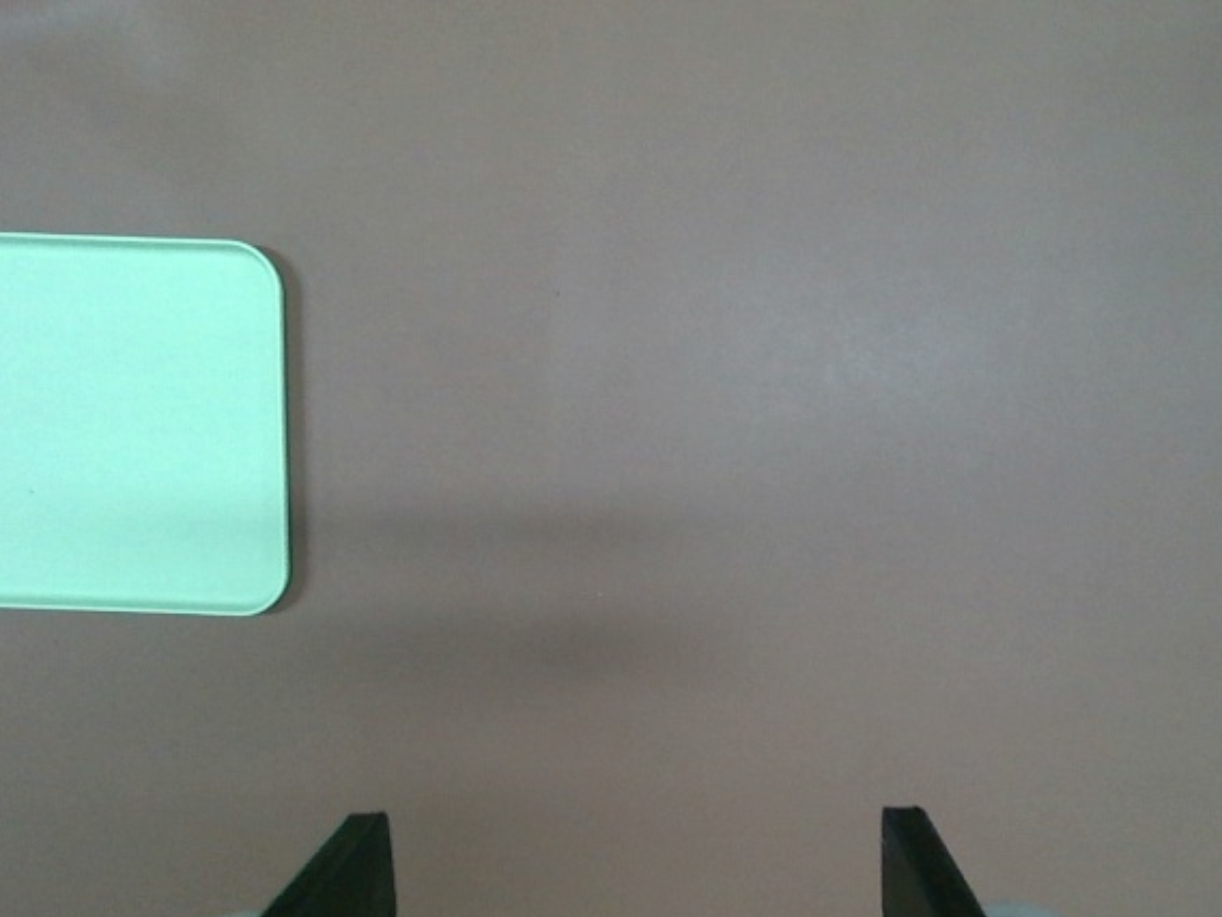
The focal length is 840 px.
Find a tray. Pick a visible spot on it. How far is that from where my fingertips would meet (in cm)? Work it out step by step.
Where the fingertips would meet: pixel (638, 823), depth ≈ 16.4 cm
Tray: pixel (140, 345), depth ≈ 58.9 cm
Forward = object depth - fingertip depth = 58.9 - 16.4 = 42.5 cm
Right of the fingertips ≈ -38.4 cm
Down from the fingertips ≈ -18.4 cm
Total distance = sqrt(forward^2 + right^2 + down^2) = sqrt(42.5^2 + (-38.4)^2 + (-18.4)^2) = 60.2 cm
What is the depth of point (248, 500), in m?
0.601
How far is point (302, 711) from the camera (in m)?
0.623
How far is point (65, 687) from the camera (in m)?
0.623
